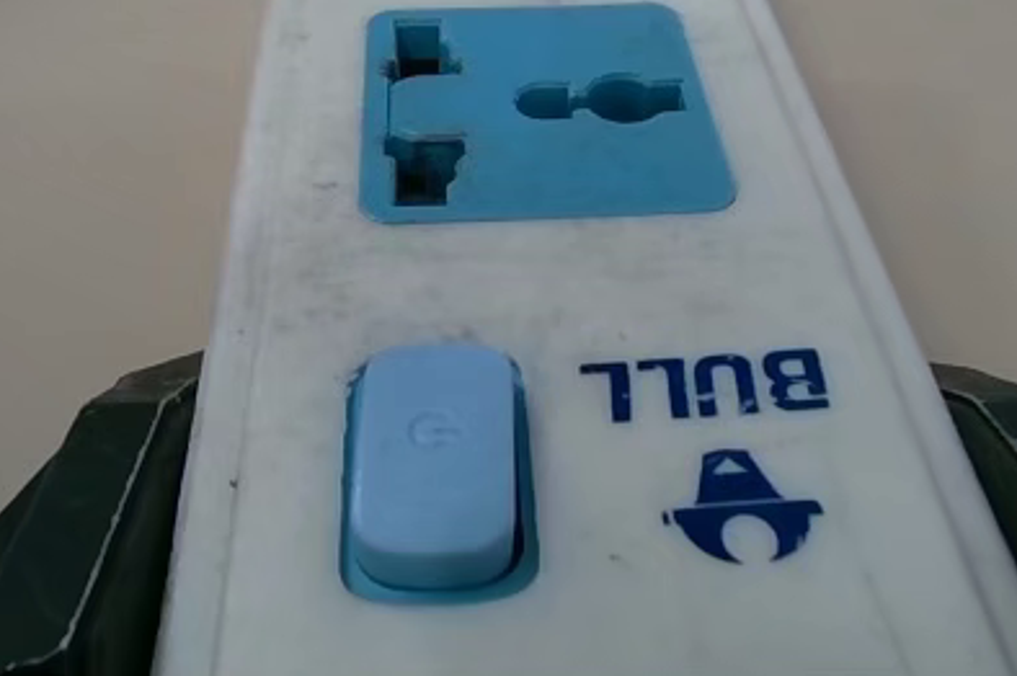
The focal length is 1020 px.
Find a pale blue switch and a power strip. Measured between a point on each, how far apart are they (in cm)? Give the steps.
Pale blue switch: at (434, 406), depth ≈ 6.8 cm
Power strip: at (584, 514), depth ≈ 6.6 cm
Gap in the image plane ≈ 1.2 cm
Depth gap = 6.8 - 6.6 = 0.2 cm
Total distance = sqrt(gap in the image plane^2 + depth gap^2) = sqrt(1.2^2 + 0.2^2) = 1.2 cm
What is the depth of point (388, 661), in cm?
6.0
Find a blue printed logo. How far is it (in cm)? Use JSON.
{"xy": [731, 488], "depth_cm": 6.7}
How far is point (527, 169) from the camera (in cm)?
8.8
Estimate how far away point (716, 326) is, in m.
0.075
